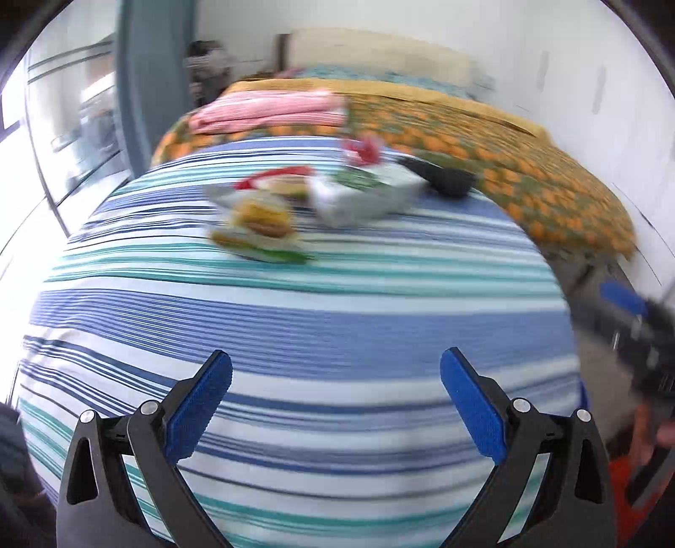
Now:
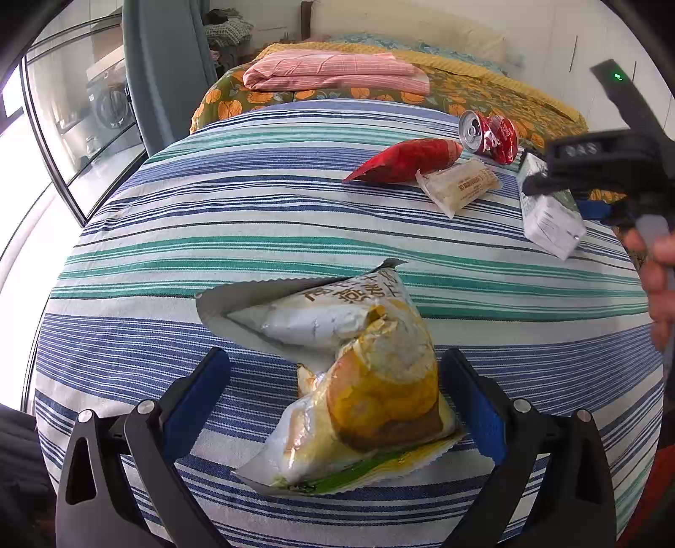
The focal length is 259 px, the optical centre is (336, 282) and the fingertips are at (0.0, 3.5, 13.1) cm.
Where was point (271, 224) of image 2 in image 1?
[166, 237]
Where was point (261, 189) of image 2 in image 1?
[171, 215]
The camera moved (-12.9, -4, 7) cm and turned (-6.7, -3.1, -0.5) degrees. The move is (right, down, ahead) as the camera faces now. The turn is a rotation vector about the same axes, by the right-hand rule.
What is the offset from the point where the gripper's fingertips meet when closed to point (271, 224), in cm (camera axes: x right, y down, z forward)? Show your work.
Same point in image 1: (166, 237)
Lens distortion: too large to triangulate
Depth ≈ 16.5 cm
Right of the camera ≈ -4.3 cm
Down from the camera ≈ -3.9 cm
Offset = (right, down, depth) - fingertips = (-4.3, -3.9, 16.5) - (0.0, 3.5, 13.1) = (-4.3, -7.4, 3.4) cm
Between the fingers? no
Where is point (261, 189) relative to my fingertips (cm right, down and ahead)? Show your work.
Same point in image 1: (171, 215)
Lens distortion: too large to triangulate
Depth ≈ 18.9 cm
Right of the camera ≈ -5.9 cm
Down from the camera ≈ -7.4 cm
Offset = (right, down, depth) - fingertips = (-5.9, -7.4, 18.9) - (0.0, 3.5, 13.1) = (-5.9, -10.9, 5.8) cm
Between the fingers? no
